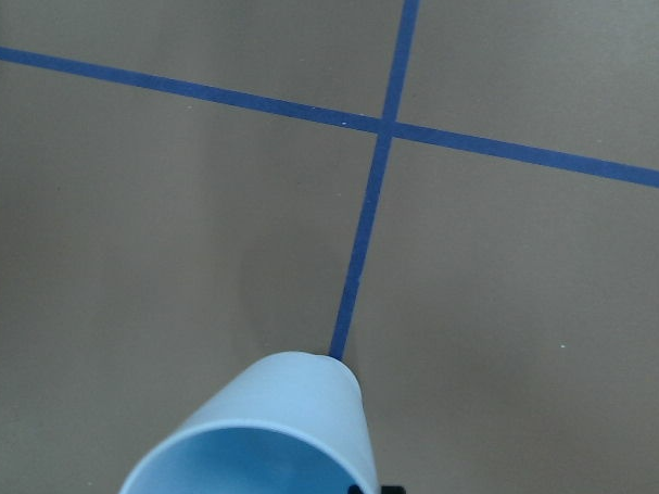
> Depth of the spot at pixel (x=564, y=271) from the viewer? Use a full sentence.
The distance from the camera to the spot at pixel (x=564, y=271) is 0.313 m.
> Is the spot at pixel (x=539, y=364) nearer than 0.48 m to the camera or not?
Yes.
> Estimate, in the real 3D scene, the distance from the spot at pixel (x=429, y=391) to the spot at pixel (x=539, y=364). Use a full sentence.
Taking depth into account, the spot at pixel (x=429, y=391) and the spot at pixel (x=539, y=364) are 0.072 m apart.
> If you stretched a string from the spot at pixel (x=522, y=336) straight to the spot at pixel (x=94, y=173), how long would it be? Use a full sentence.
The actual distance between the spot at pixel (x=522, y=336) and the spot at pixel (x=94, y=173) is close to 0.320 m.
